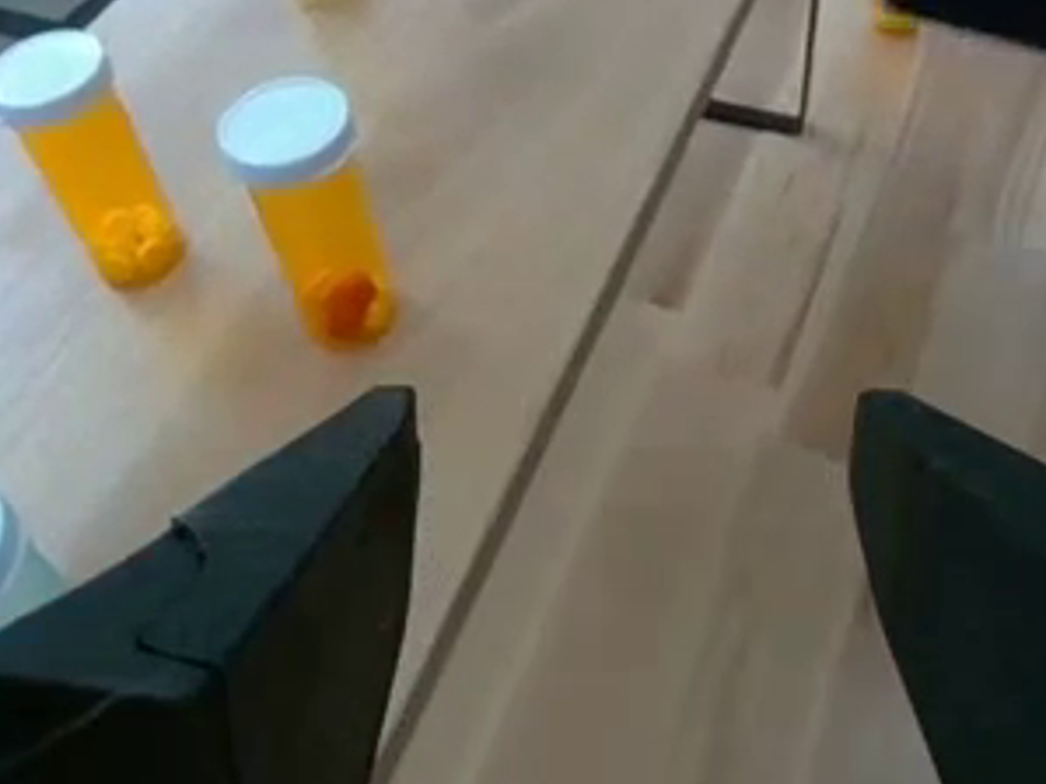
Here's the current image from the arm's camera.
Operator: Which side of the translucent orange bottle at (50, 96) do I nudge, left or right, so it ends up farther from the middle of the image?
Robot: Right.
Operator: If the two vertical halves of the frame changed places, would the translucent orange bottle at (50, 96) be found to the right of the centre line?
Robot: Yes.
